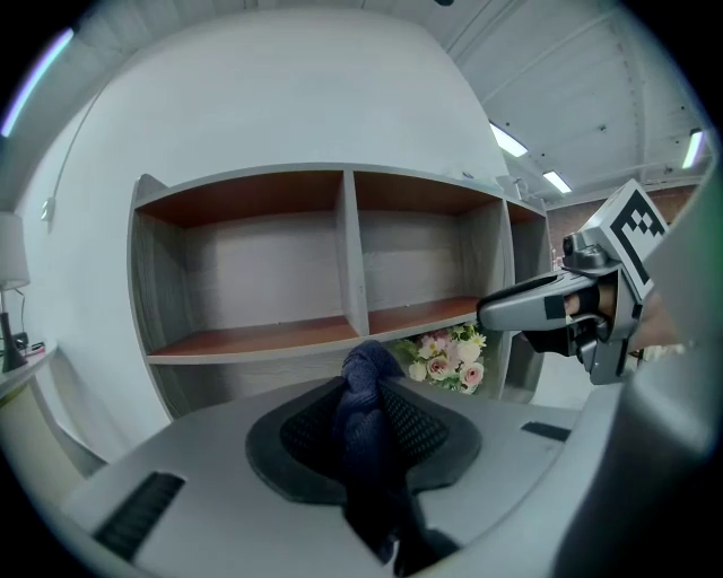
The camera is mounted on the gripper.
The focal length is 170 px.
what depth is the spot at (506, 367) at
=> 28.1 centimetres
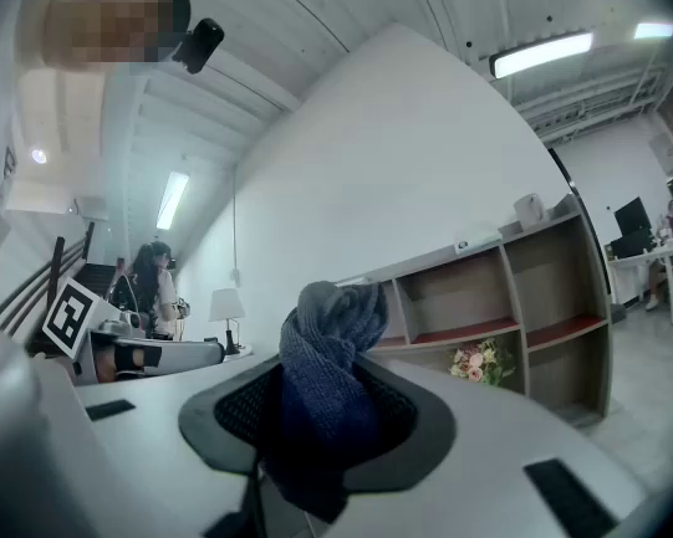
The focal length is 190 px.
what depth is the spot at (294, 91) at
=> 119.8 centimetres
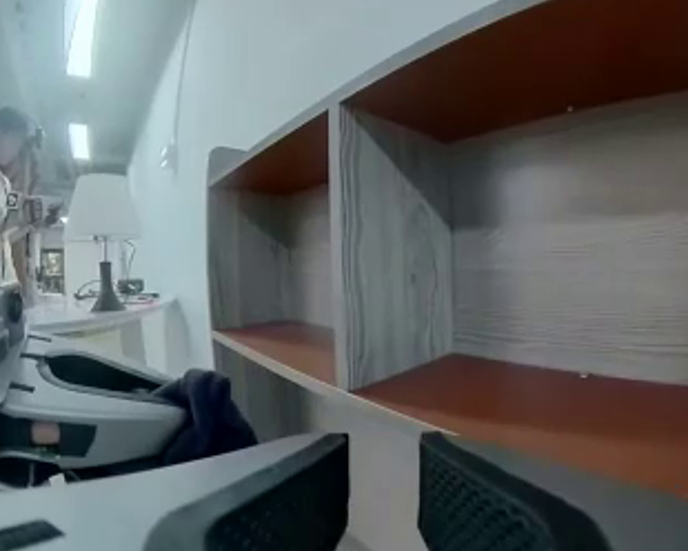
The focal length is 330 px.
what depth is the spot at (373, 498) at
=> 43.0 centimetres
